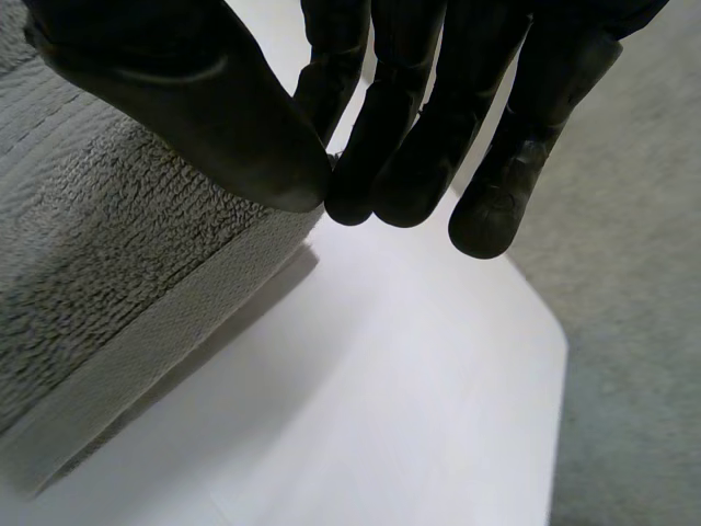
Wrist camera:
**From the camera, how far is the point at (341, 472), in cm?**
Roughly 26 centimetres.

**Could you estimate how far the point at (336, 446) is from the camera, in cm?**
Roughly 26 centimetres.

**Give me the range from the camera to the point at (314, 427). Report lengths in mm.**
I'd estimate 259 millimetres.

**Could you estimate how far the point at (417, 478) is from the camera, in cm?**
Approximately 29 centimetres.

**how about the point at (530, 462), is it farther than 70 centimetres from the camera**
No.

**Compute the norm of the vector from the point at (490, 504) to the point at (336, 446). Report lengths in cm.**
I'd say 16 centimetres.

